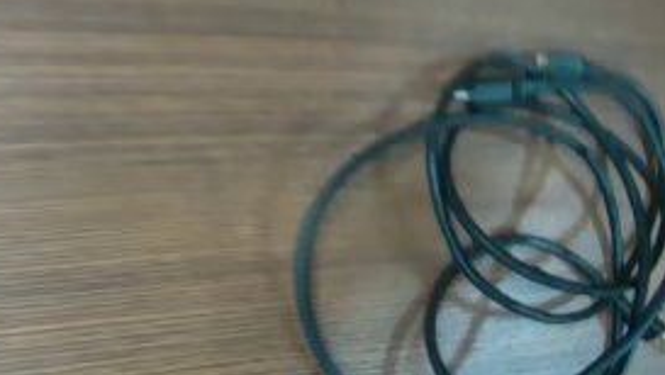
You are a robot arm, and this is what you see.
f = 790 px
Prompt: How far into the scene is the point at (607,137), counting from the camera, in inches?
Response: 16.2 inches

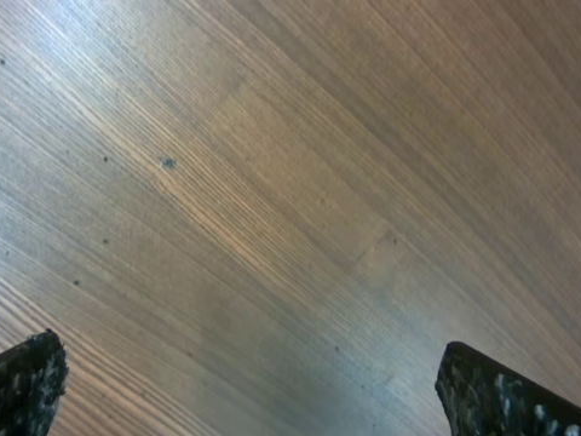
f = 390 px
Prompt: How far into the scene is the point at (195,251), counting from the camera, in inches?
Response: 11.5 inches

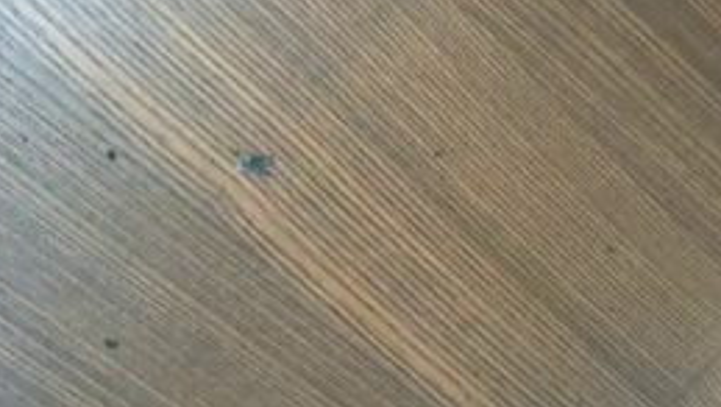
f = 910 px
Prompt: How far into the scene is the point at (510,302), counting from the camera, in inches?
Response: 11.8 inches

